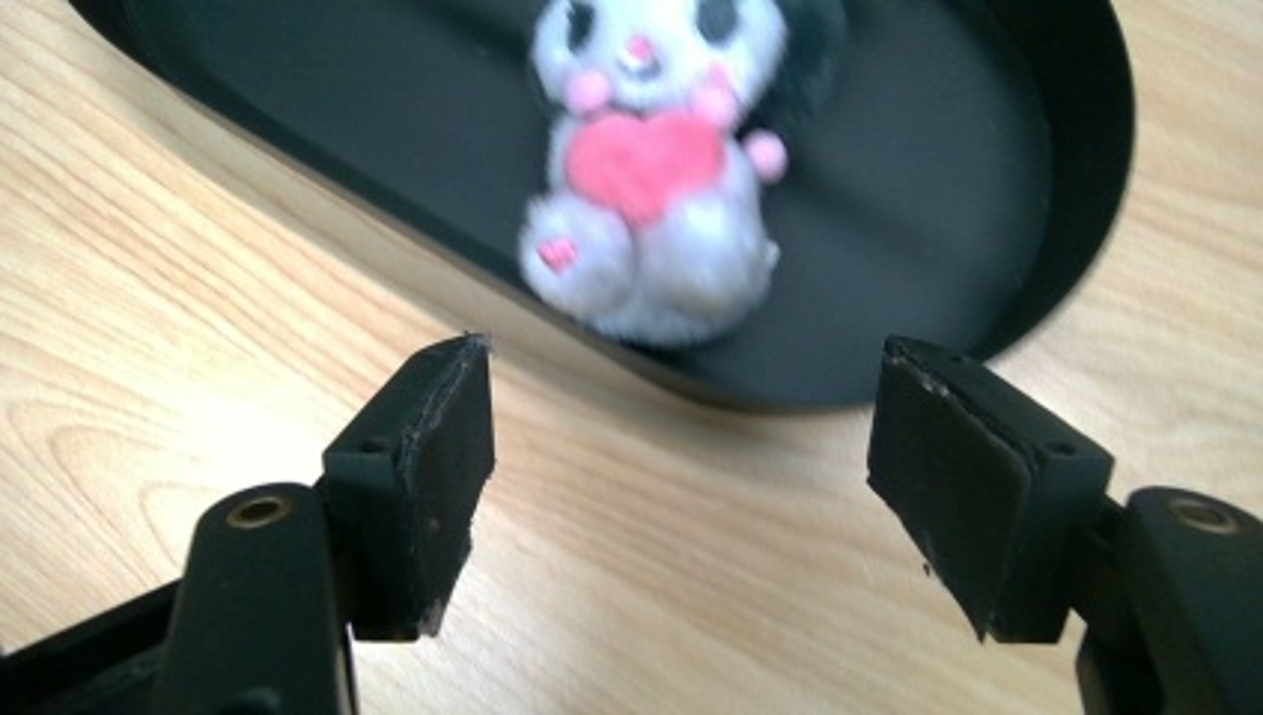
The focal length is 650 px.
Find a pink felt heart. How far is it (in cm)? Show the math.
Position in the image: (638, 159)
Endpoints: (567, 172), (721, 165)
Size in pixels = sqrt((721 - 567)^2 + (172 - 165)^2) = 154 px
Physical size: about 3.1 cm
Depth = focal length * physical size / size in pixels = 650 * 3.1 / 154 = 13.1 cm
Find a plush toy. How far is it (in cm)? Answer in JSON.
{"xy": [680, 81], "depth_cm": 13.4}
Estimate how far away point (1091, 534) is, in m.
0.07
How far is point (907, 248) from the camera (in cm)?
17.4
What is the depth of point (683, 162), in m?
0.13
